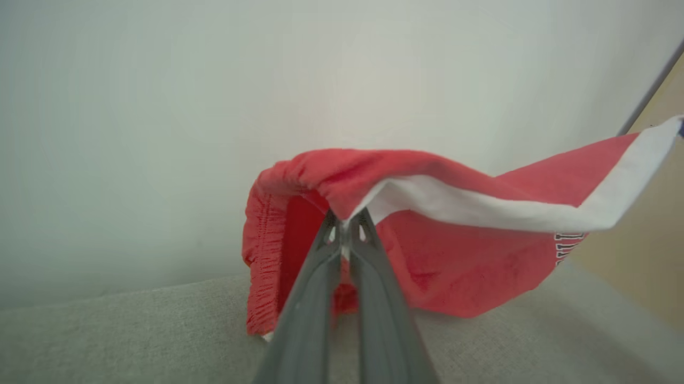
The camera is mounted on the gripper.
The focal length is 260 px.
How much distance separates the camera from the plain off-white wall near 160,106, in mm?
Its depth is about 225 millimetres.
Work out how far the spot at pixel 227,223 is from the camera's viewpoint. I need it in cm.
Close to 31.6 centimetres.
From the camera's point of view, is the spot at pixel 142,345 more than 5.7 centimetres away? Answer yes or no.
yes
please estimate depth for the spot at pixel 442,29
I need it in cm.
Approximately 33.6 centimetres.
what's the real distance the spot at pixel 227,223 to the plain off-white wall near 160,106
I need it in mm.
approx 145 millimetres
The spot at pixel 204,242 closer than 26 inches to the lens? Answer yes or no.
yes
